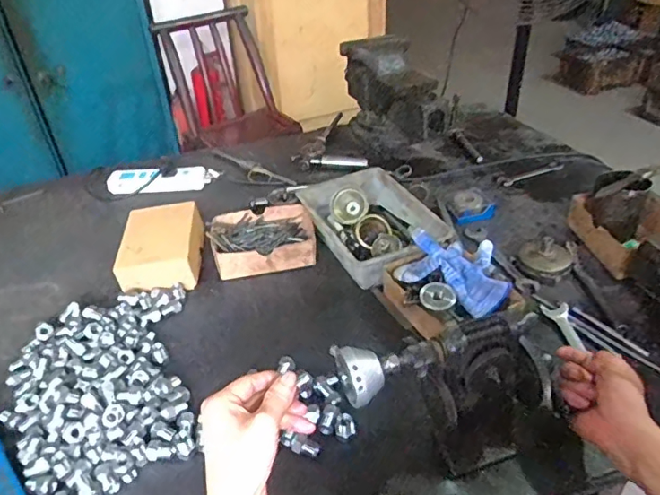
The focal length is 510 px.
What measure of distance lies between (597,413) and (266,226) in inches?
22.42

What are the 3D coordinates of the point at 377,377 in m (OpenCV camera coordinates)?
(0.042, 0.114, 0.455)

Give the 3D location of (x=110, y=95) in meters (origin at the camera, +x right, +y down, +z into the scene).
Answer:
(-0.931, -0.645, 2.134)

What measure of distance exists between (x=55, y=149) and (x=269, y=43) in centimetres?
105.1

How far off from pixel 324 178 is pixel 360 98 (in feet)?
1.043

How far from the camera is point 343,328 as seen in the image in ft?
2.503

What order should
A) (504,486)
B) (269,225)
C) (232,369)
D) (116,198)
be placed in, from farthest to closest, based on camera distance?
(116,198) > (269,225) > (232,369) > (504,486)

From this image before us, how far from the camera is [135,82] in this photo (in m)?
2.142

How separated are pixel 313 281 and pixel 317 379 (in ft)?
0.711

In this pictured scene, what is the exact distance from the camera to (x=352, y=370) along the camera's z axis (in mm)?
449

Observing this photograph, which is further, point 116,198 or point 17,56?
point 17,56

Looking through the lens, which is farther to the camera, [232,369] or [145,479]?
[232,369]

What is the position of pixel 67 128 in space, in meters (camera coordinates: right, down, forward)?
(-1.124, -0.509, 2.145)

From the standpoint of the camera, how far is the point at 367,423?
1.996ft

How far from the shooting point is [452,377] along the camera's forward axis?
1.719 ft

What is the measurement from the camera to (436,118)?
112.3 cm

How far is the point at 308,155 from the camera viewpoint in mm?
1151

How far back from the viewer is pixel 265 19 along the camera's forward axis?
7.296 feet

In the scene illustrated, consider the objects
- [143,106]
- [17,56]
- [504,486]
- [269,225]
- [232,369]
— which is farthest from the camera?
[143,106]

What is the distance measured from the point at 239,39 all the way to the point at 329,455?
6.269ft

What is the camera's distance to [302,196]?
0.925m

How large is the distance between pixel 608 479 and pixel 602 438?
6.8cm

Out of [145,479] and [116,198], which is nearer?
[145,479]
